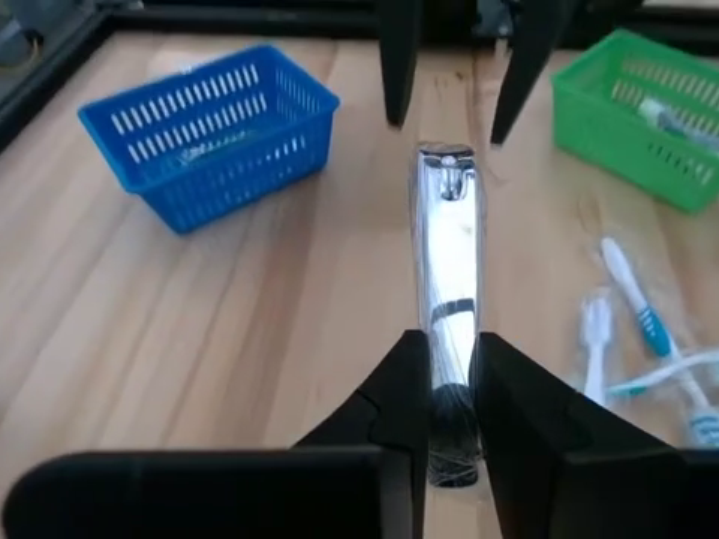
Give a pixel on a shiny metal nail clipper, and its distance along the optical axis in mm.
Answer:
(447, 238), 115 mm

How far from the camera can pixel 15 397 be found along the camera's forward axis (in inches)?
11.28

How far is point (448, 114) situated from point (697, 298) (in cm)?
25.0

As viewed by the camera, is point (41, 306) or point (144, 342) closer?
point (144, 342)

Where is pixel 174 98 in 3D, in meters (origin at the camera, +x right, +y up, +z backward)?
(-0.141, 0.132, -0.389)

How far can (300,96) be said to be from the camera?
38.7 cm

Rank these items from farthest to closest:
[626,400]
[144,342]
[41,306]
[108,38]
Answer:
1. [108,38]
2. [41,306]
3. [144,342]
4. [626,400]

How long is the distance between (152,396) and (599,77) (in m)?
0.414

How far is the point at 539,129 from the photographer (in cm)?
40.7

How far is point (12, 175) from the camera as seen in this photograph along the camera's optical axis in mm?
408

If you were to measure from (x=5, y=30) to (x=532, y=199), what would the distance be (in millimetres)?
2779

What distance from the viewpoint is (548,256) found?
0.319 meters

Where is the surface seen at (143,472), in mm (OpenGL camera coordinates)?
(-16, -15, -37)

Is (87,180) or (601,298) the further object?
(87,180)

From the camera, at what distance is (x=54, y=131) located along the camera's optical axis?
1.460 ft

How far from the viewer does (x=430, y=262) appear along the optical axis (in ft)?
0.369

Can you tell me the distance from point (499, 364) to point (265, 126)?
0.385m

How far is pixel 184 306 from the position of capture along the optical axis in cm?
31.7
